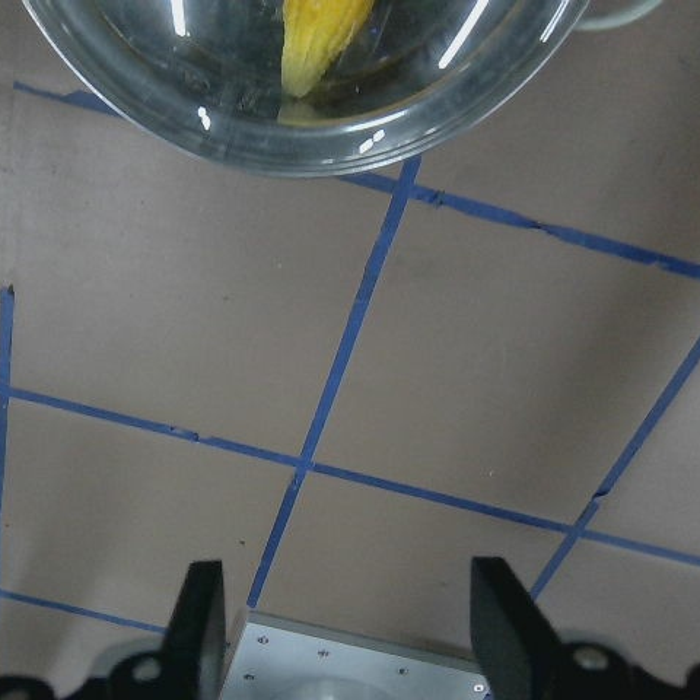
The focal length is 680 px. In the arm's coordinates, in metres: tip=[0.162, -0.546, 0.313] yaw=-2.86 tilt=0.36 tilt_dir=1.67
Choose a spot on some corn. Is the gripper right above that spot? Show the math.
Corn: pixel (320, 28)
Where the gripper would land: (345, 221)
Offset right in the picture ~ -0.014 m
Offset up in the picture ~ 0.117 m
Picture right, in the arm's axes = (cos(yaw), sin(yaw)) = (cos(-2.86), sin(-2.86)) = (-0.961, -0.278)
Picture up, in the arm's axes = (-sin(yaw), cos(yaw)) = (0.278, -0.961)
Move = offset right * picture right + offset up * picture up = -0.014 * (-0.961, -0.278) + 0.117 * (0.278, -0.961) = (0.046, -0.109) m
Target = tip + move = (0.162, -0.546) + (0.046, -0.109) = (0.208, -0.655) m
Length of the move = sqrt(0.046**2 + (-0.109)**2) = 0.118 m
Lined up (within 0.02 m)? 0.118 >= 0.02, so no
